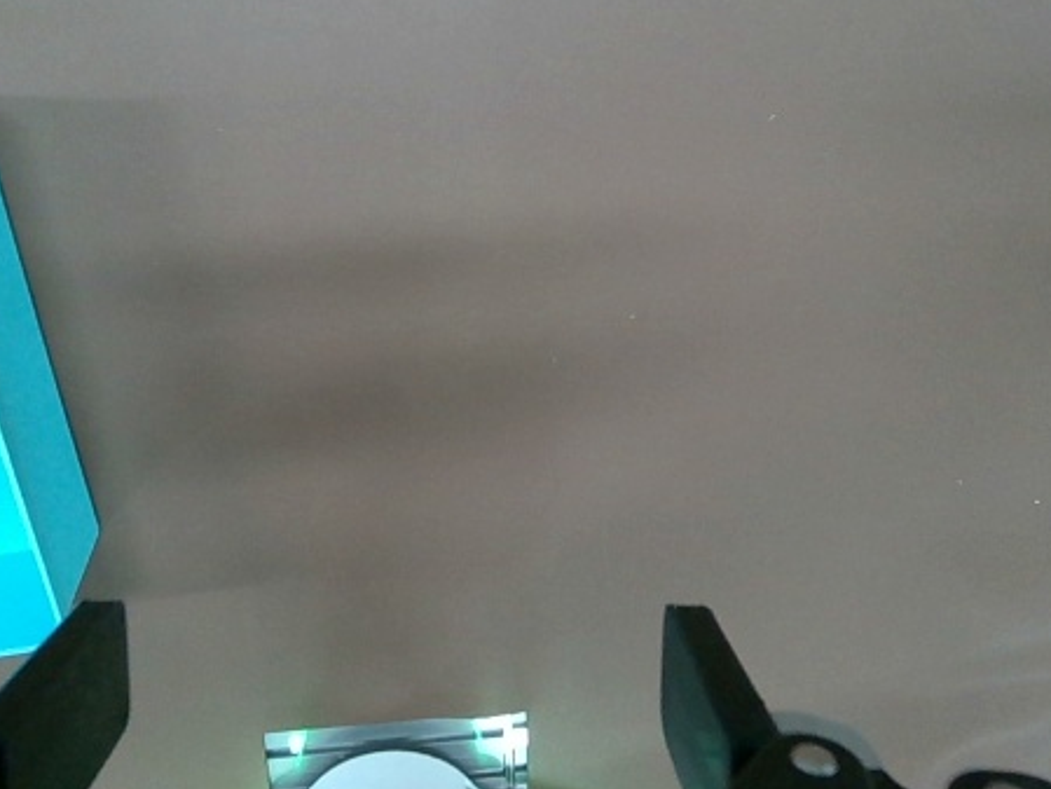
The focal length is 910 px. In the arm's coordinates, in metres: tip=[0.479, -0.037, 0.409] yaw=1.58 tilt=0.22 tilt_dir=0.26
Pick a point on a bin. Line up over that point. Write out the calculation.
Bin: at (17, 342)
Where the gripper would land: (399, 179)
Gap right in the picture ~ -0.227 m
Gap up in the picture ~ -0.081 m
Picture right, in the arm's axes = (cos(yaw), sin(yaw)) = (cos(1.58), sin(1.58)) = (-0.009, 1.000)
Picture up, in the arm's axes = (-sin(yaw), cos(yaw)) = (-1.000, -0.009)
Move = gap right * picture right + gap up * picture up = -0.227 * (-0.009, 1.000) + (-0.081) * (-1.000, -0.009) = (0.083, -0.226) m
New position = tip + move = (0.479, -0.037) + (0.083, -0.226) = (0.562, -0.263) m
Distance to move = sqrt(0.083**2 + (-0.226)**2) = 0.241 m
Lined up already (within 0.02 m)? 0.241 >= 0.02, so no
